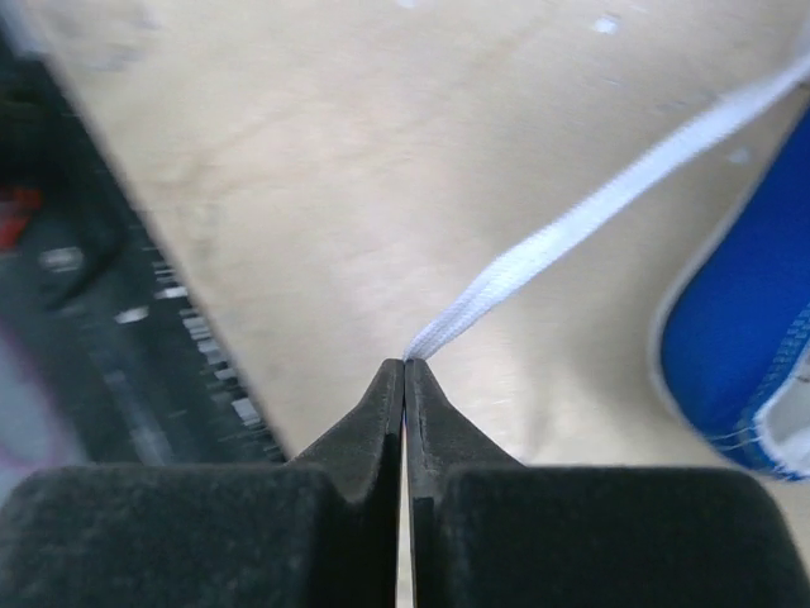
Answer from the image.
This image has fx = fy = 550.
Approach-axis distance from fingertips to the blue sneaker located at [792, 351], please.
I'd say 0.5 cm.

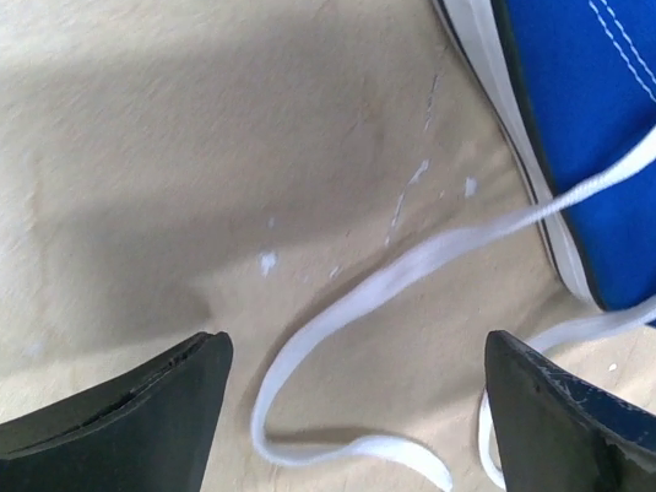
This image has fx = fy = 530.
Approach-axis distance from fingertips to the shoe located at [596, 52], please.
I'd say 4.2 cm.

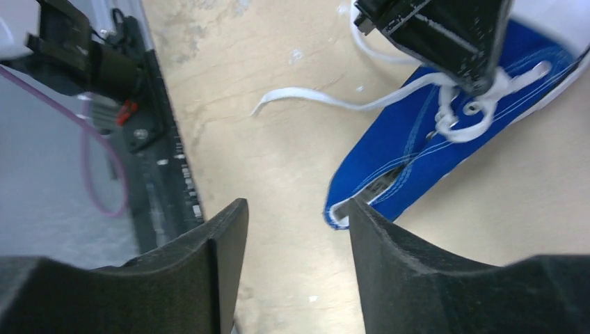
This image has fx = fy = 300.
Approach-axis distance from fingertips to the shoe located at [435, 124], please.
I'd say 8.7 cm.

